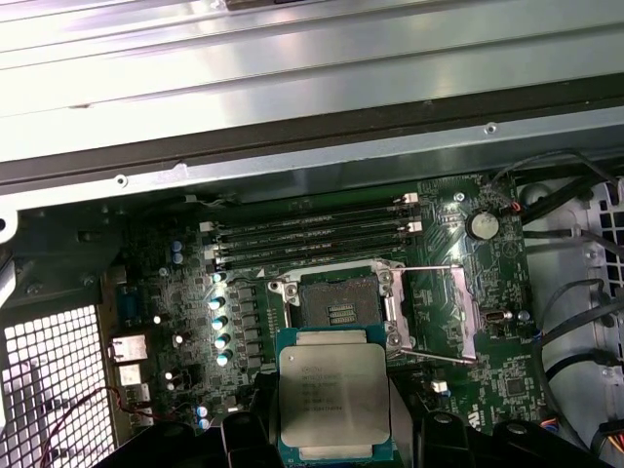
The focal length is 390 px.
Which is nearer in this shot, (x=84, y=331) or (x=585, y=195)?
(x=84, y=331)

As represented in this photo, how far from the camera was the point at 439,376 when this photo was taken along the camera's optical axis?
0.936 feet

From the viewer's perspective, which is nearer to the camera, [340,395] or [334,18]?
[340,395]

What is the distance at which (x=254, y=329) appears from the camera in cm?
28.4

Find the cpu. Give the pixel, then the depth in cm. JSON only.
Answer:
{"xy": [333, 395], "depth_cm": 15.0}

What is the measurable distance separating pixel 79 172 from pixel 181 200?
0.10 m

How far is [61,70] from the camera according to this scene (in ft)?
1.01

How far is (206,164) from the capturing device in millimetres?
143

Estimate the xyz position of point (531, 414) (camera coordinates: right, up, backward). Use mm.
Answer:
(165, -132, -286)

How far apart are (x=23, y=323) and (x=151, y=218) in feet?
0.38

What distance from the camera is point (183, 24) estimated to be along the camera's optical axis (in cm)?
30.6

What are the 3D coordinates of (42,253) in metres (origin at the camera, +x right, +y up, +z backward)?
(-0.125, -0.007, -0.177)

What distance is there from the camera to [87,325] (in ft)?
0.81

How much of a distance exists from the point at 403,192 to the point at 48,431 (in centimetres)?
26.3

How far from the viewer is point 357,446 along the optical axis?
14.9cm

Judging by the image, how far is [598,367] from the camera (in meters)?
0.29

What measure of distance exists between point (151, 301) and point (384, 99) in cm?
23.8

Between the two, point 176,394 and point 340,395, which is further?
point 176,394

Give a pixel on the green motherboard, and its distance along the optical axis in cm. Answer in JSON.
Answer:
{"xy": [507, 381], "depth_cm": 28.6}
